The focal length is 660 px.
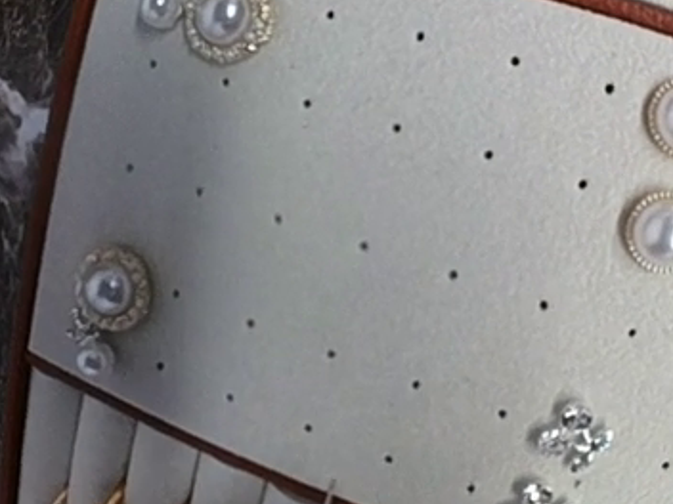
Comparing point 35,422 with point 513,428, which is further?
point 35,422

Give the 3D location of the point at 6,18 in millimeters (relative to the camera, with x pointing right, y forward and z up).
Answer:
(-80, 139, 57)

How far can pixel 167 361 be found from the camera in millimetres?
114

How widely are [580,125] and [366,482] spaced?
0.067 m

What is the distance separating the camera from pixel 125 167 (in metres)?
0.110

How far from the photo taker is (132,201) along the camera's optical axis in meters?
0.111

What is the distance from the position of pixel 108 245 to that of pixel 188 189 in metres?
0.020

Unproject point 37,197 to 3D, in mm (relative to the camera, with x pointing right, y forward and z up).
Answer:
(-57, 117, 10)

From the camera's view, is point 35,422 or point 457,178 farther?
point 35,422

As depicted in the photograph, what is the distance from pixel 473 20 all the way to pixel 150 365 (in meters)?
0.080

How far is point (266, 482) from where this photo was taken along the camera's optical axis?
0.369ft

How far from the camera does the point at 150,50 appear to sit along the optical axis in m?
0.105

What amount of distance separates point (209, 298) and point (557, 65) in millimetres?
67

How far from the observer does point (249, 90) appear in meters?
0.102

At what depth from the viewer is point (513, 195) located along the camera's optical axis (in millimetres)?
93

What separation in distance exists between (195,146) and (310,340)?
0.122 feet

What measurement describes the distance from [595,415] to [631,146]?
0.041 meters

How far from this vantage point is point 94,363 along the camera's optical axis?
115mm

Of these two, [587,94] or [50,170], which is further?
[50,170]

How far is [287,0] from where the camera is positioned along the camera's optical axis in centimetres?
9.8

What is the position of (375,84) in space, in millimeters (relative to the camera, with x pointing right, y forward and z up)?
(6, 96, 25)
